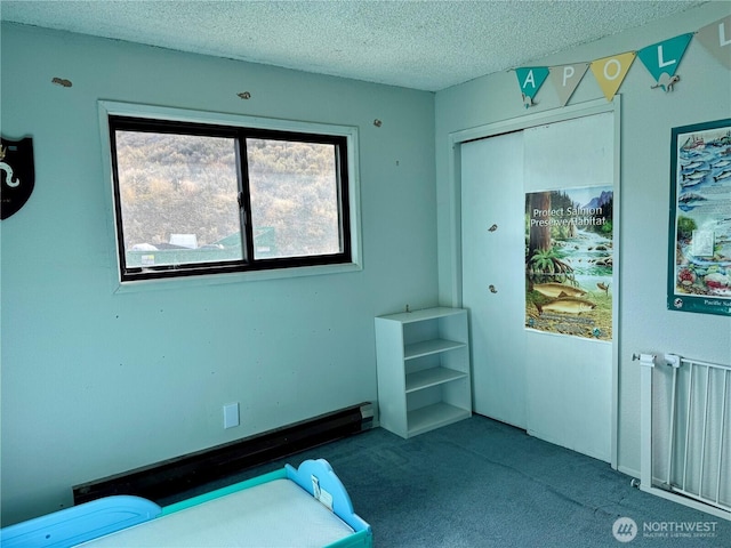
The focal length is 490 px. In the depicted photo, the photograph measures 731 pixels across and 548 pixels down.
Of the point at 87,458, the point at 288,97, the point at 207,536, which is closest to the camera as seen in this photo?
the point at 207,536

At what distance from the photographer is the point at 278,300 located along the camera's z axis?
3.02m

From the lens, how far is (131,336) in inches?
100

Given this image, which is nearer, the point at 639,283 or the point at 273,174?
the point at 639,283

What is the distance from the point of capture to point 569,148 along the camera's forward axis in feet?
9.45

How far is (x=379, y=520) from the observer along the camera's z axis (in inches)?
92.9

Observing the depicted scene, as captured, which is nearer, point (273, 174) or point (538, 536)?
point (538, 536)

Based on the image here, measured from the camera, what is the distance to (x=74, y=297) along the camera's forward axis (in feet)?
7.87

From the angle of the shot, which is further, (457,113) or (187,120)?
(457,113)

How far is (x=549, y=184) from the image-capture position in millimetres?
2990

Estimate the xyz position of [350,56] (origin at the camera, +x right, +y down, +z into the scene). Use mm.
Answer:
(-89, -1259, 2818)

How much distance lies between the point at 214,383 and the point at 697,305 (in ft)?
8.41

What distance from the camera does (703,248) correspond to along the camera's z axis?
2.32m

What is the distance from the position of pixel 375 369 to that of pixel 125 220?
6.18 ft

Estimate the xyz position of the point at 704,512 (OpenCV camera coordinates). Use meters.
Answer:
(1.61, 1.13, 2.31)

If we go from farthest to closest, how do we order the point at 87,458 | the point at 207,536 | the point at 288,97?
the point at 288,97
the point at 87,458
the point at 207,536

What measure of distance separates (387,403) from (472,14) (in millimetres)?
2427

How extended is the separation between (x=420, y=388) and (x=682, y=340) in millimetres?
1584

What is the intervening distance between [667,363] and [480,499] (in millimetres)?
1174

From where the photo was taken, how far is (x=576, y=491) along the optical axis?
8.29ft

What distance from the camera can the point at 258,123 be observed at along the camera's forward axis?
289cm

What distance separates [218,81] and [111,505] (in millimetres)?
2193

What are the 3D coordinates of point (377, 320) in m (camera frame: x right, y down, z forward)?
(0.08, 0.33, 3.43)
